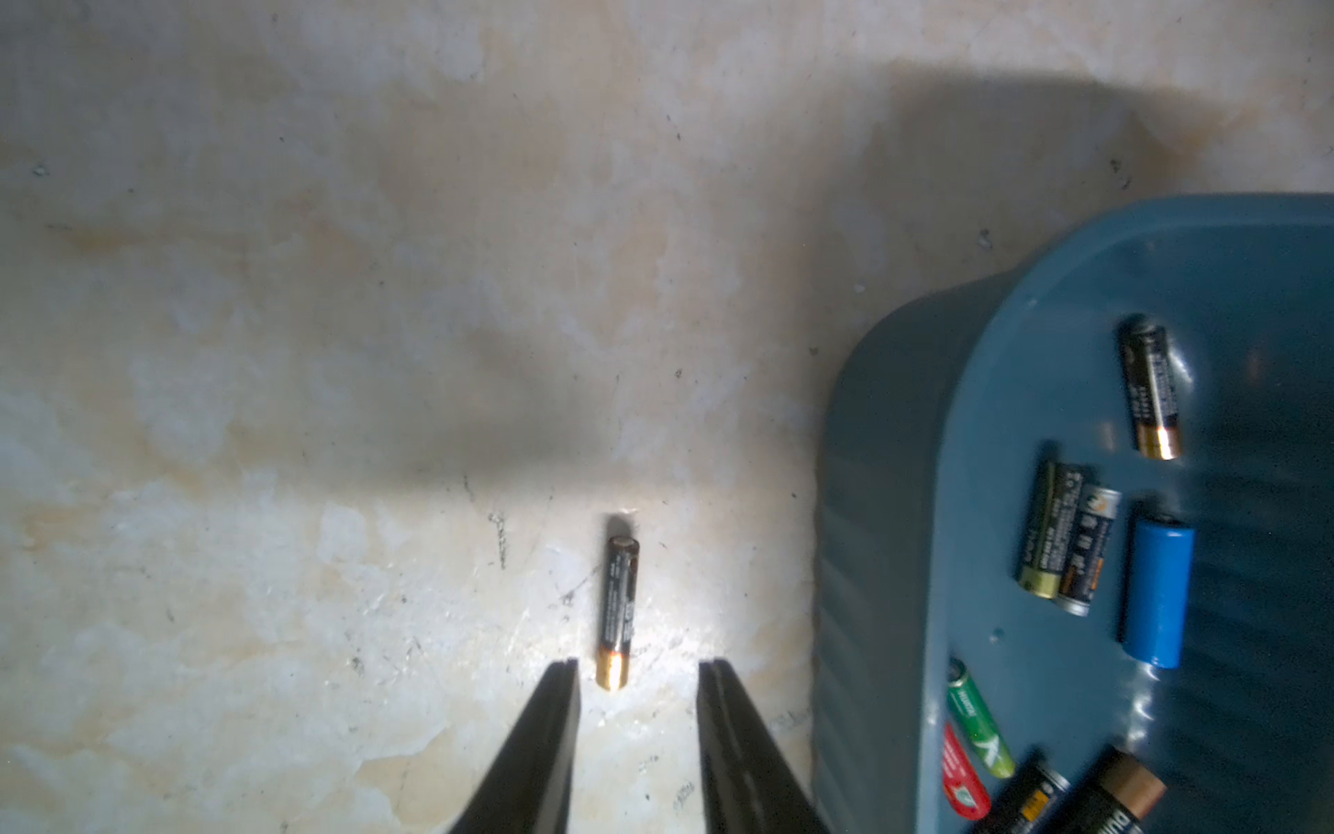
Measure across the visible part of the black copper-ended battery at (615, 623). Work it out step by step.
Physical size ≈ 4.5 cm
Edge pixels: (610, 690), (624, 534)
Apparent size = √((624 − 610)² + (690 − 534)²) = 157 px
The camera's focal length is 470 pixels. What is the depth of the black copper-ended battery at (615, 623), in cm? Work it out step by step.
Distance = focal length × physical size ÷ apparent size = 470 × 4.5 ÷ 157 = 13.5 cm
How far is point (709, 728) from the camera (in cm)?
8.8
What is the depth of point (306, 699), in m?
0.138
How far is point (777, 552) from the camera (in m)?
0.154
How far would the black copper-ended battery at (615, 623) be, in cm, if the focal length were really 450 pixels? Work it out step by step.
Distance = focal length × physical size ÷ apparent size = 450 × 4.5 ÷ 157 = 12.9 cm
